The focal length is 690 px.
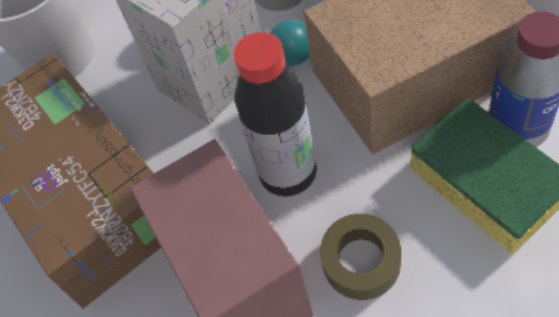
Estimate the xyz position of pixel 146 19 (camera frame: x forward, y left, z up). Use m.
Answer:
(0.489, 0.096, 0.100)

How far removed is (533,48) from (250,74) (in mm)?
183

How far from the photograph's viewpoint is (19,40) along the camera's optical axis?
0.551m

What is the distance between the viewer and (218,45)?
522 mm

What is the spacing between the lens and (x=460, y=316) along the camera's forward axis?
0.470 m

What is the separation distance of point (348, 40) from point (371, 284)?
0.562 ft

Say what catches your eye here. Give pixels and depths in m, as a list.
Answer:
- box (224, 253): 0.415 m

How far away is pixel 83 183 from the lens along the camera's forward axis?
48.3 cm

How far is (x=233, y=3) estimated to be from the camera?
0.509 m

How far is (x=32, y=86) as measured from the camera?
0.534m

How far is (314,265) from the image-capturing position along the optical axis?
0.501 m

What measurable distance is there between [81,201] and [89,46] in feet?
0.636

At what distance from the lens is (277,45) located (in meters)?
0.416

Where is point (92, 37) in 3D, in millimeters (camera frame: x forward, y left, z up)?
(642, 176, 113)
